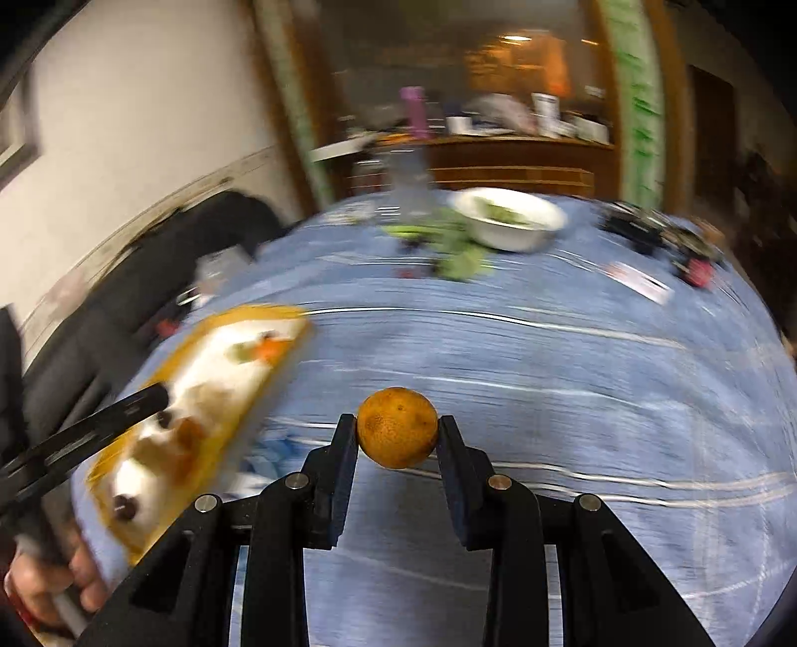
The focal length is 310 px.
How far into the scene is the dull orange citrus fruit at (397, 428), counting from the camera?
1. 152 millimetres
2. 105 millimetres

2

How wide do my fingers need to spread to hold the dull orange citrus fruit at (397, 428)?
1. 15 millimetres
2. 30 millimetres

2

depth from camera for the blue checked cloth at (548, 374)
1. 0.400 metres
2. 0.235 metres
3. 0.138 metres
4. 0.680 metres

2

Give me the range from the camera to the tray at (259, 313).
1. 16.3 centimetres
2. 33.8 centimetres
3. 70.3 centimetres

2

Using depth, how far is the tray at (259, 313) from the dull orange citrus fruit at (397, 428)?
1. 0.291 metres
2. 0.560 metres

1

